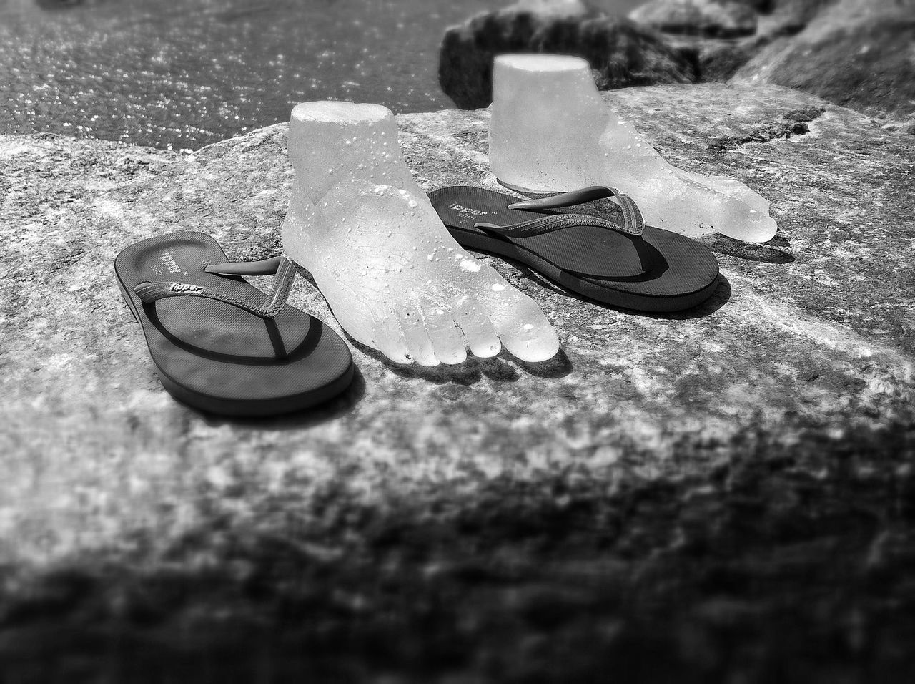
Q1. How long is the glass foot sculpture near (602, 151) in actual size in metres?
A1. 0.271 m

Q2. Not the length, the width: how wide is the flip flop near (583, 246) in metres?
A2. 0.084 m

Q3. What depth does the camera see the flip flop near (583, 246) at in metres?
A3. 0.921 m

Q4. Which one is farther, camera-wise: the flip flop y-strap near (225, 297) or the glass foot sculpture near (602, 151)?
A4. the glass foot sculpture

